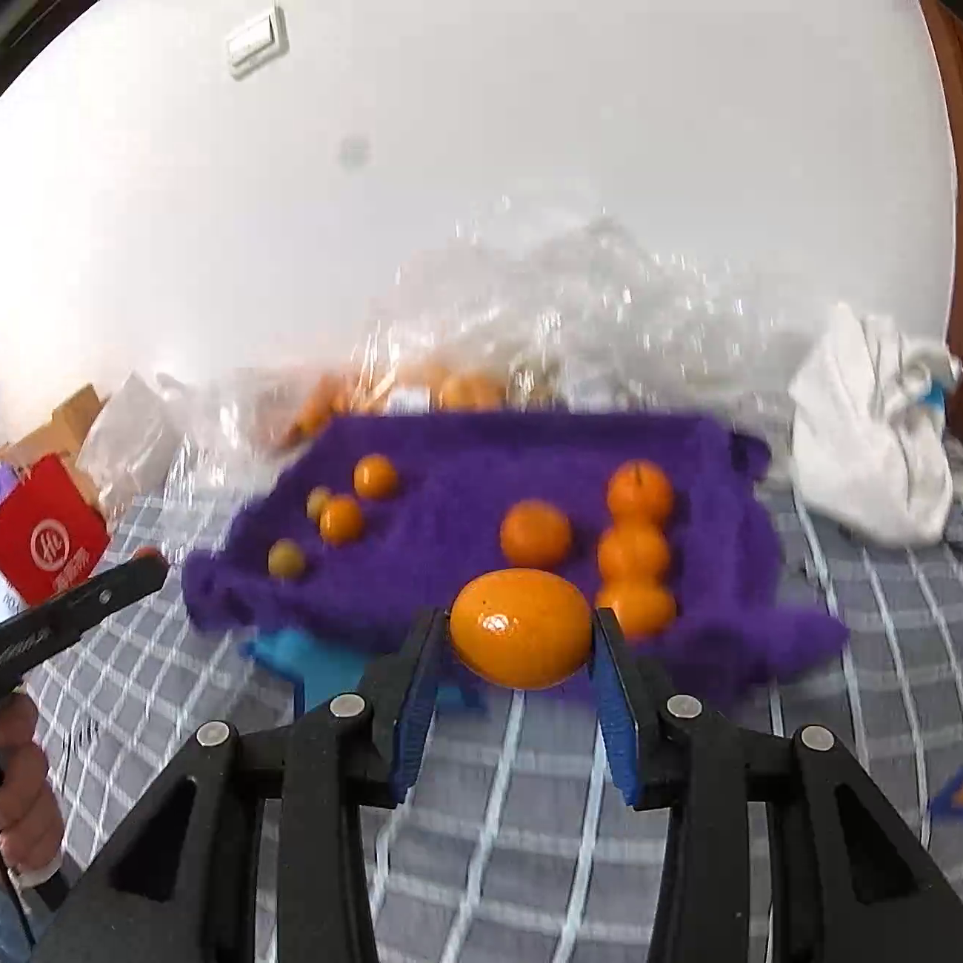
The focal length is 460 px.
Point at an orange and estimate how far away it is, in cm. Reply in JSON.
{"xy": [520, 627], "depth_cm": 10.1}
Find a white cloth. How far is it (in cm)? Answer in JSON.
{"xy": [870, 466], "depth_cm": 21.4}
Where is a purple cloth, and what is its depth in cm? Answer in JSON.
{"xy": [430, 539], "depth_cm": 30.8}
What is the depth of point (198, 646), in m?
0.26
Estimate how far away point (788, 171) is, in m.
0.30
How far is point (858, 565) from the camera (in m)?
0.23
